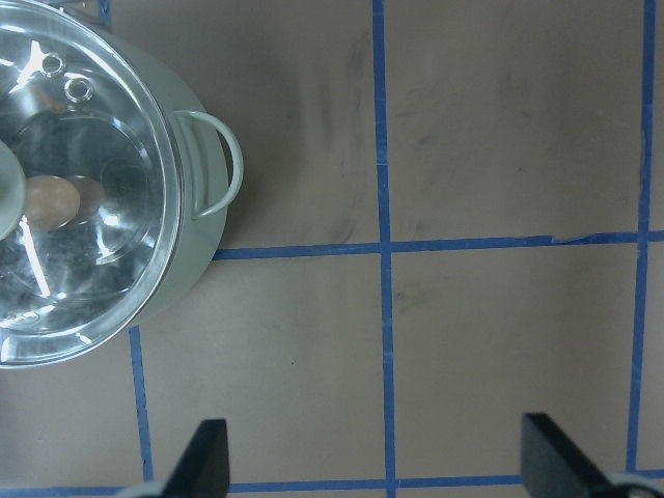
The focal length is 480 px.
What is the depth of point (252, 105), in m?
0.43
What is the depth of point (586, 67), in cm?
41.5
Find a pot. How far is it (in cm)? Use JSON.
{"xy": [116, 192], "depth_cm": 39.8}
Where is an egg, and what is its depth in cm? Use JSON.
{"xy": [52, 197], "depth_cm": 36.8}
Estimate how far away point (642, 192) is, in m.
0.43
